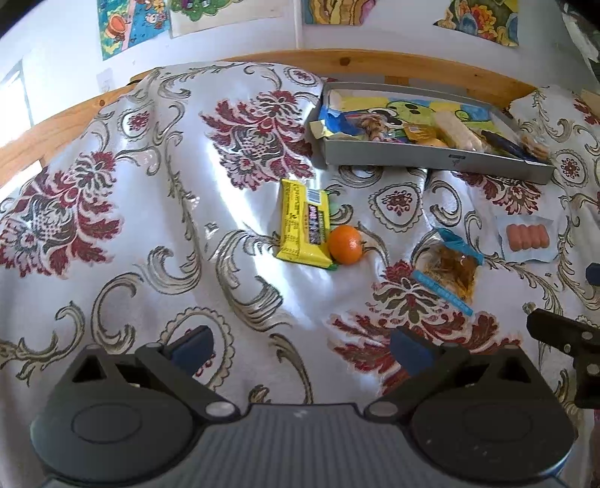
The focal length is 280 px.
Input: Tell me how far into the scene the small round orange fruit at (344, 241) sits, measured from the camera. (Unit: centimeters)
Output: About 25.6 cm.
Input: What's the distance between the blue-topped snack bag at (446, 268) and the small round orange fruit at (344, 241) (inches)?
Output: It comes to 4.2 in.
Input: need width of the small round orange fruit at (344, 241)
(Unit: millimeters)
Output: It's about 32 mm across.
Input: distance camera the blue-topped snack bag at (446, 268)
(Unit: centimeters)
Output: 24.8 cm or so.
